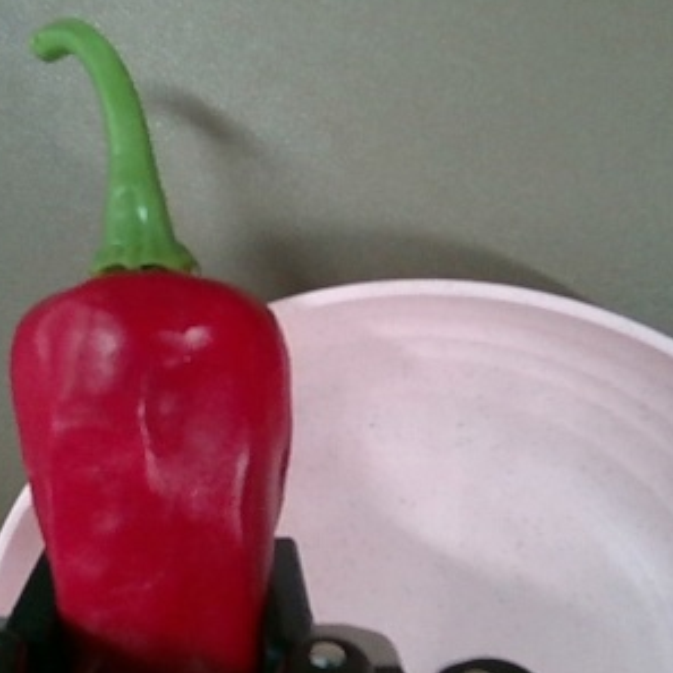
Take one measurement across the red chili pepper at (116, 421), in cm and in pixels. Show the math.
Actual size ≈ 3.6 cm
Edges: (16, 421), (288, 421)
Size in pixels = 288 − 16 = 272 px
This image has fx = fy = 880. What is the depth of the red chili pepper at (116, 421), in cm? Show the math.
Distance = focal length × actual size / size in pixels = 880 × 3.6 / 272 = 11.6 cm
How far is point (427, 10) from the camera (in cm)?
18.8
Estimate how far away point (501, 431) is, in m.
0.180
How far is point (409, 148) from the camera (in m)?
0.191
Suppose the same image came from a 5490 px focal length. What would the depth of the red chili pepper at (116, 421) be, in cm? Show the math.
Distance = focal length × actual size / size in pixels = 5490 × 3.6 / 272 = 72.7 cm
